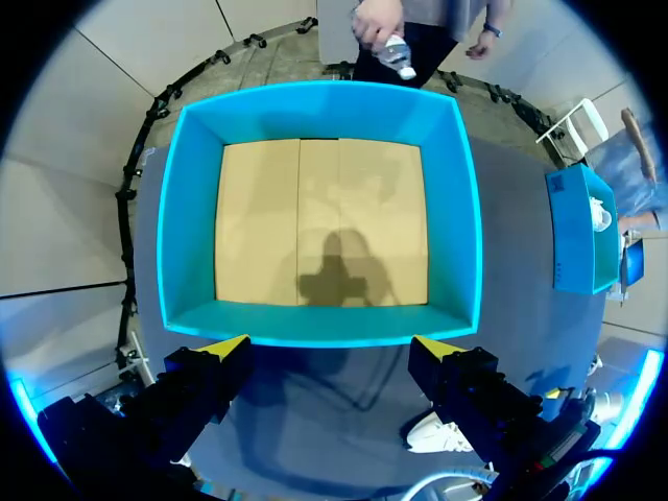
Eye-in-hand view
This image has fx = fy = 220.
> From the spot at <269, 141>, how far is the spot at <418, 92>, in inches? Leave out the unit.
10.0
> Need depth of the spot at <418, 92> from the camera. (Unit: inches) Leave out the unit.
8.0
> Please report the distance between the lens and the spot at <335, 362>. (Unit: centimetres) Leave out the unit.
34.3
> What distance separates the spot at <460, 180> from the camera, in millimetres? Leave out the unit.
227
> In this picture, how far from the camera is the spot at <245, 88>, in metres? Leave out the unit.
1.152
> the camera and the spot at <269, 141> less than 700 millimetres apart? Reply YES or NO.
YES
